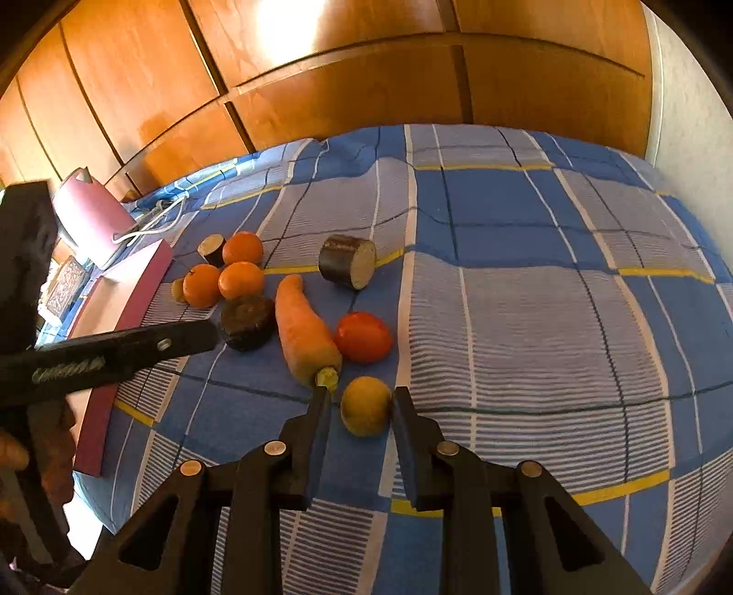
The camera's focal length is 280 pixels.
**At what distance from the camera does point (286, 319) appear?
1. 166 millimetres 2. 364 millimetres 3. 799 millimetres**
1

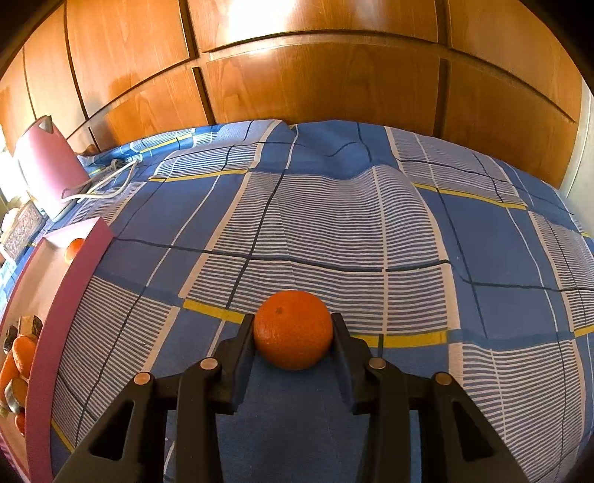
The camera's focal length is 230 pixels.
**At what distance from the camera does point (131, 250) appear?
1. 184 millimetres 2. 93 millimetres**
1

